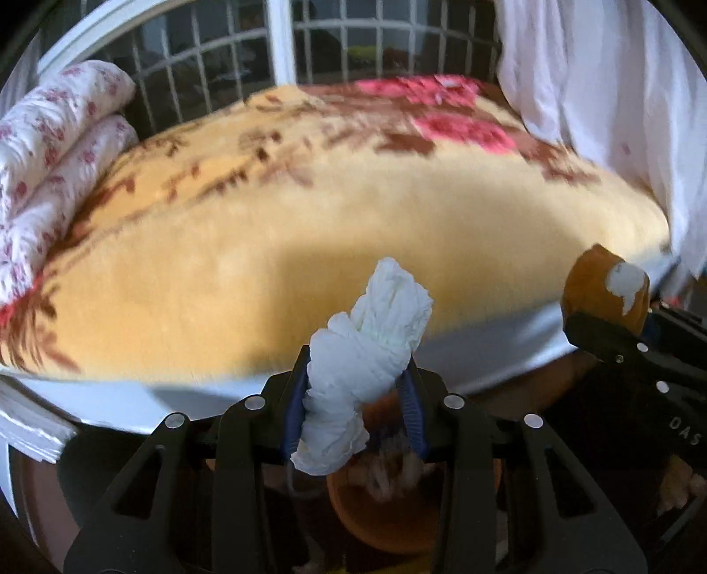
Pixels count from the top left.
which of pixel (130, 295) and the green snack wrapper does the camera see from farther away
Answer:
Green snack wrapper not visible.
Find a crumpled white tissue wad. Give the pixel, then the depth in cm.
Answer:
(367, 349), 9.4 centimeters
Does this frame include the yellow floral blanket?
Answer:
Yes.
